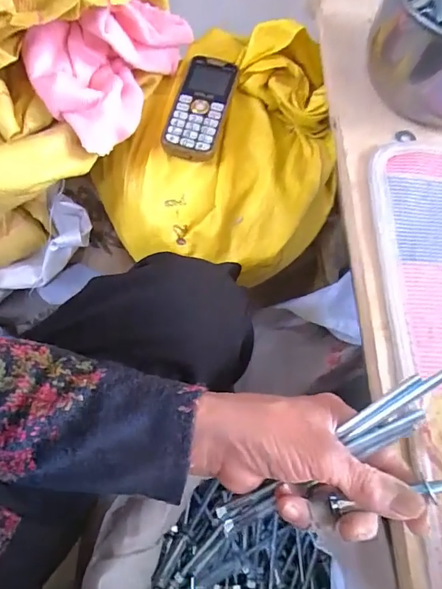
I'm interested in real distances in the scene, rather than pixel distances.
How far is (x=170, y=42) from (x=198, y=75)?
0.06 meters

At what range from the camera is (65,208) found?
0.52 metres

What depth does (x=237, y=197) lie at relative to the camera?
46.4 centimetres

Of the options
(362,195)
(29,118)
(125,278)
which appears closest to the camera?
(125,278)

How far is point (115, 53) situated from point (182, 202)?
0.17 m

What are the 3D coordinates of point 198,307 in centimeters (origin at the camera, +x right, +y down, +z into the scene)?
(-2.2, 1.1, 36.4)

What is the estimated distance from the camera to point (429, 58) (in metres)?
0.41

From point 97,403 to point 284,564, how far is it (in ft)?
1.09

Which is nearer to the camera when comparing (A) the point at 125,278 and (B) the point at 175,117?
(A) the point at 125,278

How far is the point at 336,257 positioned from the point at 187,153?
0.22 m

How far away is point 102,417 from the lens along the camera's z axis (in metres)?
0.27

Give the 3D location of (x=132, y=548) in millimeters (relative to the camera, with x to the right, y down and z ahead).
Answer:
(-78, 219, 365)

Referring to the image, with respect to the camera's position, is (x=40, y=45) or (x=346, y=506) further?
(x=40, y=45)

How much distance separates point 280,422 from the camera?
0.851 ft

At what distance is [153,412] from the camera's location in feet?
0.88

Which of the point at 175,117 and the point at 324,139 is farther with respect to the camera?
the point at 324,139

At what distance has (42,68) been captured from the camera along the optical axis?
1.329ft

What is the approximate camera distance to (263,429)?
0.26 m

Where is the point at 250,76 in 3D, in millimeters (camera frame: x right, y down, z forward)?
(30, -249, 506)

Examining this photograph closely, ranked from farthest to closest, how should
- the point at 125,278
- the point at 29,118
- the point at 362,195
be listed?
the point at 29,118 → the point at 362,195 → the point at 125,278

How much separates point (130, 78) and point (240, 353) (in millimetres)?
313

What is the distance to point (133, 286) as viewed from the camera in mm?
346

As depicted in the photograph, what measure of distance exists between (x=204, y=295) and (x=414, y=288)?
16.5cm
